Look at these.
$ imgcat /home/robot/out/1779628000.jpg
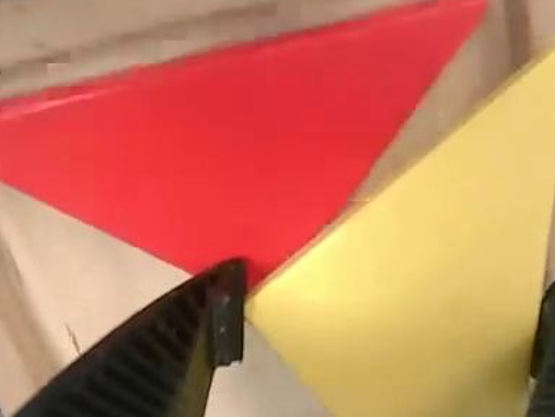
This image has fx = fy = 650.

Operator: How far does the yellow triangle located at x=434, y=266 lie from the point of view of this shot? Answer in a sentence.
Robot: The scene depth at the yellow triangle located at x=434, y=266 is 11.4 cm.
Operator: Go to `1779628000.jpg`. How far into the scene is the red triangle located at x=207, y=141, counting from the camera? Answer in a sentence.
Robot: The estimated depth of the red triangle located at x=207, y=141 from the camera is 11.7 cm.
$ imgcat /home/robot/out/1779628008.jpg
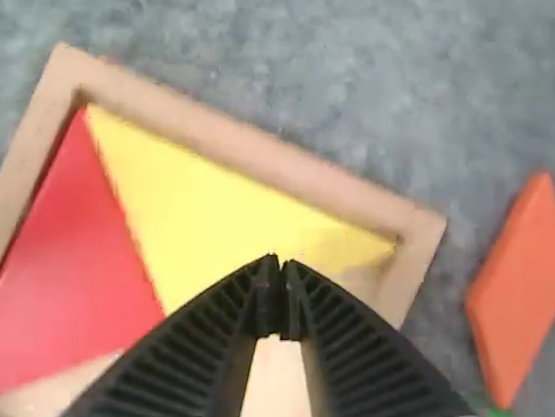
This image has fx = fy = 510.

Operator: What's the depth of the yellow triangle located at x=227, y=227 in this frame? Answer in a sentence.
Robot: From where the picture was taken, the yellow triangle located at x=227, y=227 is about 15.4 cm away.
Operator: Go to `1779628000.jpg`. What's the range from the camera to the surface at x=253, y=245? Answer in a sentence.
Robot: Measured from the camera, the surface at x=253, y=245 is 12.8 cm away.
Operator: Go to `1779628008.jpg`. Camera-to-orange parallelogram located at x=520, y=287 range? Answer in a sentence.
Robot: Looking through the camera, the orange parallelogram located at x=520, y=287 is about 15.5 cm away.
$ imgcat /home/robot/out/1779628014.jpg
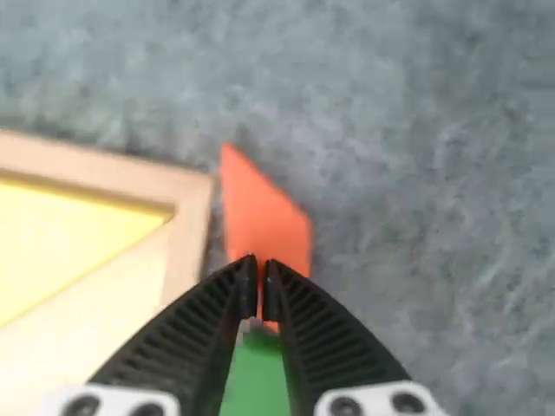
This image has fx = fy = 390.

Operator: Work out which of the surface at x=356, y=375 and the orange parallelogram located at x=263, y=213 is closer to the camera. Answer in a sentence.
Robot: In the comparison between the surface at x=356, y=375 and the orange parallelogram located at x=263, y=213, the closer to the camera is the surface at x=356, y=375.
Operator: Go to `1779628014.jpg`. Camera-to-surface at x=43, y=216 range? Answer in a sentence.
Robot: From where the picture was taken, the surface at x=43, y=216 is about 12.1 cm away.
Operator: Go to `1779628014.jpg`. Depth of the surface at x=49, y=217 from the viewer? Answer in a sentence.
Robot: Seen from the camera, the surface at x=49, y=217 lies at a depth of 12.1 cm.
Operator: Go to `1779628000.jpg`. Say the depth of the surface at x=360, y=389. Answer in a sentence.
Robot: The surface at x=360, y=389 sits 12.3 cm from the camera.
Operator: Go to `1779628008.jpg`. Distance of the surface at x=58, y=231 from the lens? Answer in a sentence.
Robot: The distance between the lens and the surface at x=58, y=231 is 15.4 cm.
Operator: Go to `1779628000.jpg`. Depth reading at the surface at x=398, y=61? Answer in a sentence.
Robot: The distance between the lens and the surface at x=398, y=61 is 11.2 cm.
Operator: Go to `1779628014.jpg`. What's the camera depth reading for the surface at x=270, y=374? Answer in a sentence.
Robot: The distance between the lens and the surface at x=270, y=374 is 13.2 cm.
